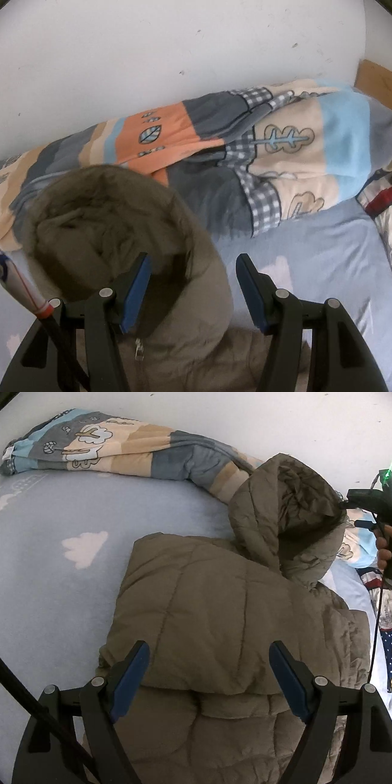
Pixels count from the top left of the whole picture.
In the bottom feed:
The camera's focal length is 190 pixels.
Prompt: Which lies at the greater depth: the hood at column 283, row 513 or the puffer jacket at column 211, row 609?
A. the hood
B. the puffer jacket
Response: A

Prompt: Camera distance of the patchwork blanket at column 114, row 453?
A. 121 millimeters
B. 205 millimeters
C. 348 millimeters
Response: C

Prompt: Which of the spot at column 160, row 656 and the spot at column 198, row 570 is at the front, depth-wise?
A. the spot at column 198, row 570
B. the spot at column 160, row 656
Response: B

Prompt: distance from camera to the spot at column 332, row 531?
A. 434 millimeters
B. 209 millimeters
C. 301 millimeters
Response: C

